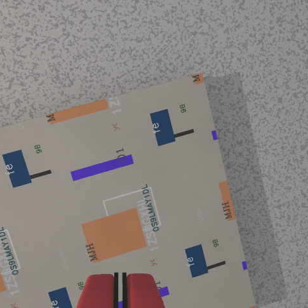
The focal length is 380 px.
### What depth does the camera see the book at (x=89, y=206) at? Measure in centimeters. A rough figure will do. Just the number.
20

### Compute the depth of the surface at (x=260, y=204) in camera coordinates. Measure in centimeters. A rough figure will do. Just the number.
23

### Camera distance of the surface at (x=253, y=7)? Measure in centimeters. A rough figure will do. Just the number.
22

### Check whether the distance from the camera to the surface at (x=126, y=138) is below 10 cm. Yes or no?
no

### Would you say the surface at (x=254, y=212) sits under 50 cm away from the camera? Yes or no?
yes

### What is the distance between the camera and the surface at (x=242, y=102)? Measure in centimeters. A rough figure will do. Just the number.
22

